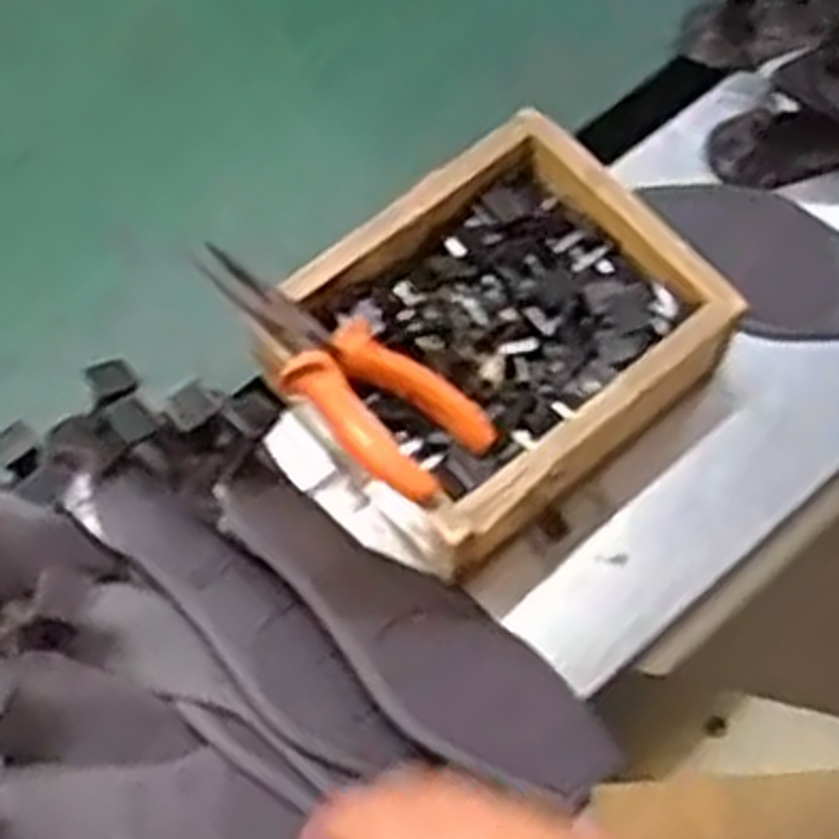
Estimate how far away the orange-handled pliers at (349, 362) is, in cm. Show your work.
Edge pixels: (199, 254), (485, 457)
True size parallel to the image plane ≈ 15.6 cm
Size in pixels = √((485 − 199)² + (457 − 254)²) = 351 px
Focal length ≈ 1420 px
Depth = focal length × true size / size in pixels = 1420 × 15.6 / 351 = 63.1 cm
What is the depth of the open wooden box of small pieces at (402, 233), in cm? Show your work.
Edge pixels: (298, 486), (635, 194)
True size parallel to the image plane ≈ 21.1 cm
Size in pixels = √((635 − 298)² + (486 − 194)²) = 446 px
Depth = focal length × true size / size in pixels = 1420 × 21.1 / 446 = 67.2 cm
